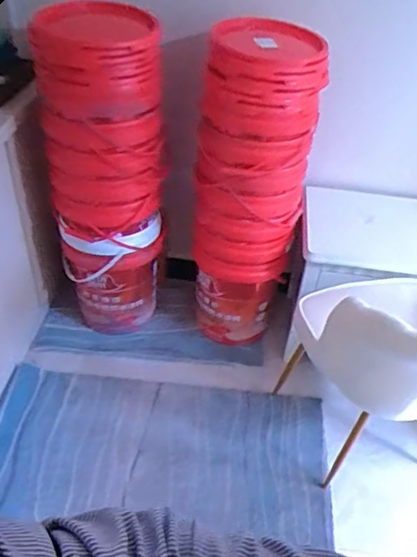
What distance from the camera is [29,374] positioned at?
1.759 meters

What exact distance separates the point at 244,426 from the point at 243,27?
1.112 metres

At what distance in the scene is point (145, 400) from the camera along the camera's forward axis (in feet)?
5.409

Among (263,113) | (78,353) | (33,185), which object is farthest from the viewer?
(78,353)

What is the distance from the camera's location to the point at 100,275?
1.646 metres

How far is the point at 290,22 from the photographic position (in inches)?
55.74

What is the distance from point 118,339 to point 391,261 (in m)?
0.917

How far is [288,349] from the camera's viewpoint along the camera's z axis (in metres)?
1.700

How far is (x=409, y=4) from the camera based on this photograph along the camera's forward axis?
45.65 inches

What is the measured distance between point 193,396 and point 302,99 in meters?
0.941

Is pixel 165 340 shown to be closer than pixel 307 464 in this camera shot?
No

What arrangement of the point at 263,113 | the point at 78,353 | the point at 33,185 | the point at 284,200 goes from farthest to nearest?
the point at 78,353, the point at 33,185, the point at 284,200, the point at 263,113

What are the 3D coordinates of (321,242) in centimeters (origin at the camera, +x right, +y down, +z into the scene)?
(34.8, -10.9, 162.9)

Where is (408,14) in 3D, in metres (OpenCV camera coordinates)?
(0.445, -0.586, 1.193)

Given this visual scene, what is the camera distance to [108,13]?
4.744 ft

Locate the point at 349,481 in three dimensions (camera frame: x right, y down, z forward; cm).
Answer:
(41.0, 59.2, 151.1)

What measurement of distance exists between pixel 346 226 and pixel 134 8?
85.2cm

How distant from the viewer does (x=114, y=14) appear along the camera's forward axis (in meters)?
1.454

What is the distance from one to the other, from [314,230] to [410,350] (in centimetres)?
68.0

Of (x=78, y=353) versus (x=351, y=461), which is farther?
(x=78, y=353)

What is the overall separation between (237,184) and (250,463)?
2.583 feet

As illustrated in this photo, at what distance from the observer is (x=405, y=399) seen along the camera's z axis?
1106 mm

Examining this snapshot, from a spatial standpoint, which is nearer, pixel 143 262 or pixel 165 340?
pixel 143 262
